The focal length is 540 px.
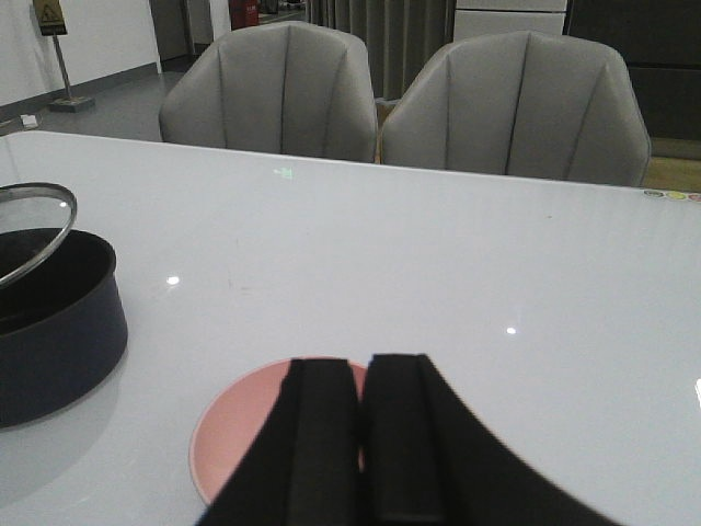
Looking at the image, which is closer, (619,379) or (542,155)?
(619,379)

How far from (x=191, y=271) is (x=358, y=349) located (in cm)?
22.6

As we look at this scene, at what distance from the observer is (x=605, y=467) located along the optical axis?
368mm

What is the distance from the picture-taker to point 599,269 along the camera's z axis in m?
0.590

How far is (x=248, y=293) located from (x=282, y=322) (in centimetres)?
6.4

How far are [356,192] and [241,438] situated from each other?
0.494 m

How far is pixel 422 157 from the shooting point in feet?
3.513

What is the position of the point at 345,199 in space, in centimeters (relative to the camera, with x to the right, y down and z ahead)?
(-0.3, -7.1, 76.0)

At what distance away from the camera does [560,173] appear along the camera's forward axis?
1.028 metres

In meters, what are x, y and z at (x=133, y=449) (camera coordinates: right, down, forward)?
(-0.151, 0.141, 0.384)

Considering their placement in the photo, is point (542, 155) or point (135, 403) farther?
point (542, 155)

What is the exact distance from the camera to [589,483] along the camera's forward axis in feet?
1.171

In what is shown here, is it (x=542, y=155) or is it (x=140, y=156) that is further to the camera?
(x=542, y=155)

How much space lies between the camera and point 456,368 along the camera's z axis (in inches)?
17.87

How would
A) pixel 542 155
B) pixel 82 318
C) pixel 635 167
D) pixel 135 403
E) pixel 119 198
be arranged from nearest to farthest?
pixel 82 318 → pixel 135 403 → pixel 119 198 → pixel 635 167 → pixel 542 155

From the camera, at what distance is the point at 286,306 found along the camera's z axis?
53.7 centimetres

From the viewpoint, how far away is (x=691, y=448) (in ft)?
1.248

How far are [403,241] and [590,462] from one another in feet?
1.093

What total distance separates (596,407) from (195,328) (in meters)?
0.347

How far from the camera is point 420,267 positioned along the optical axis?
0.596 metres

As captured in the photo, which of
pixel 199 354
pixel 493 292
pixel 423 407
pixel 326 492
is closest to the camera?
pixel 326 492

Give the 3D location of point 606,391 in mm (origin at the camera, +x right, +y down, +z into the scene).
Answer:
(204, 112, 429)
